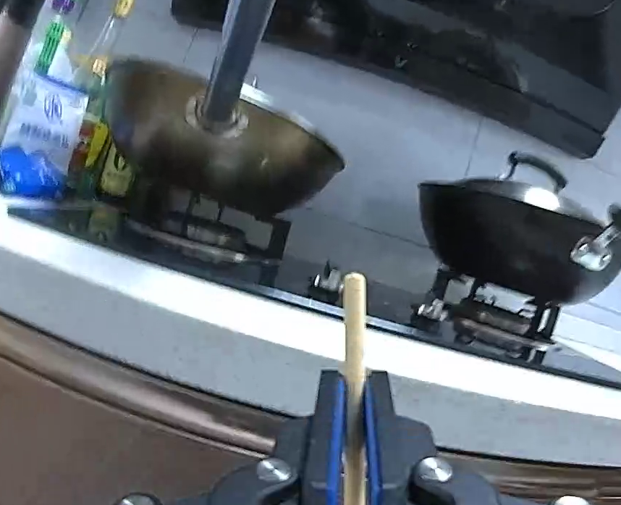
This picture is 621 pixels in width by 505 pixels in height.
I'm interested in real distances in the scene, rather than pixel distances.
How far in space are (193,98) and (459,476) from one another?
1.296 ft

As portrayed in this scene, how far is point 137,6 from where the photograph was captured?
79.3cm

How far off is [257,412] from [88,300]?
12.5cm

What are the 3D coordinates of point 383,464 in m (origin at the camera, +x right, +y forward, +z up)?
(0.014, 0.080, -0.042)

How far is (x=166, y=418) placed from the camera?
259 mm

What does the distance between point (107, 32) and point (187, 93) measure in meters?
0.331

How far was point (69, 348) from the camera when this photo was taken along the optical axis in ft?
0.836

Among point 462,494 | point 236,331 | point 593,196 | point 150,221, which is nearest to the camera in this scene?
point 462,494

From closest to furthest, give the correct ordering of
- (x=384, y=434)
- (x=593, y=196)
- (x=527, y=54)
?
(x=384, y=434) → (x=527, y=54) → (x=593, y=196)

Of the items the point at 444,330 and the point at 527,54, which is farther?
the point at 527,54

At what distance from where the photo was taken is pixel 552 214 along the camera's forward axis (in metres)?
0.437

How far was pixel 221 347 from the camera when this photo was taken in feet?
0.825

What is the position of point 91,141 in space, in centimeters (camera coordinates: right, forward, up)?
(-33.9, 61.1, 17.0)

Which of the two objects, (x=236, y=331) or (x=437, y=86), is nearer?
(x=236, y=331)

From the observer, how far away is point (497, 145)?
0.831 m

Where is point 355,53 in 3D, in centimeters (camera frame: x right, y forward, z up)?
(7.7, 76.0, 36.6)

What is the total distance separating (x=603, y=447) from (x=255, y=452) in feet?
0.858

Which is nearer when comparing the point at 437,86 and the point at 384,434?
the point at 384,434

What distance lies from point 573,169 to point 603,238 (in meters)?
0.511

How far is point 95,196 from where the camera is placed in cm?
71.5

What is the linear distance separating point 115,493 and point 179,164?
33.5 centimetres

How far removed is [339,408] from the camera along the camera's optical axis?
0.344ft

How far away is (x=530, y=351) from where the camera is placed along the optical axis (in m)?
0.444
